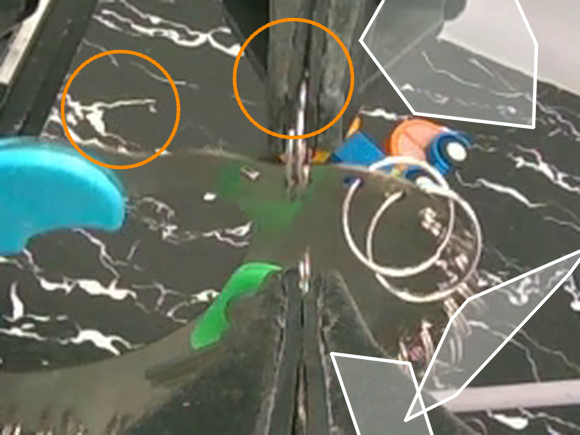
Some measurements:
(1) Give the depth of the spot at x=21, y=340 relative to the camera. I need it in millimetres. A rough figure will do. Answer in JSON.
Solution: {"answer_mm": 523}
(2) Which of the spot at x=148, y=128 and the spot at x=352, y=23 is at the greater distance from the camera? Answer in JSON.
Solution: {"answer": "spot at x=148, y=128"}
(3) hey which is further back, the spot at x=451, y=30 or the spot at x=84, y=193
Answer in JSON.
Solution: {"answer": "spot at x=451, y=30"}
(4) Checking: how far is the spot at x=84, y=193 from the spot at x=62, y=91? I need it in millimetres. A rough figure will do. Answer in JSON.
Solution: {"answer_mm": 480}
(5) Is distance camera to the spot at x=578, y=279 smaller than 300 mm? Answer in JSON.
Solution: {"answer": false}
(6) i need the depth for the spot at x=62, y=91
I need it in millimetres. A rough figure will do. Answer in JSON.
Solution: {"answer_mm": 621}
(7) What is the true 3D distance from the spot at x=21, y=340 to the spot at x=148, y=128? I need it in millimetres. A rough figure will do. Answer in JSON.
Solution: {"answer_mm": 182}
